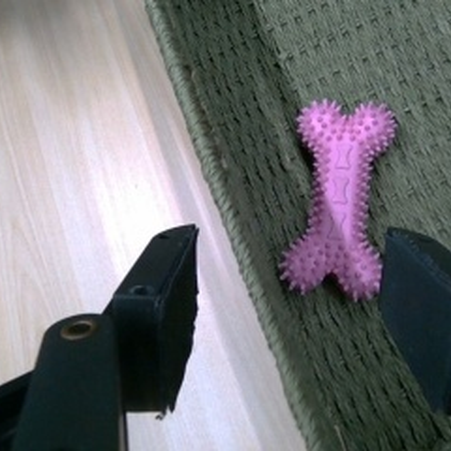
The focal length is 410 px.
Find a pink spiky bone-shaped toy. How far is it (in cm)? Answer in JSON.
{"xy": [348, 139], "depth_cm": 23.7}
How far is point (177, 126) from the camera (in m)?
0.298
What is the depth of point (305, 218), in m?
0.260
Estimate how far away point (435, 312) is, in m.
0.077
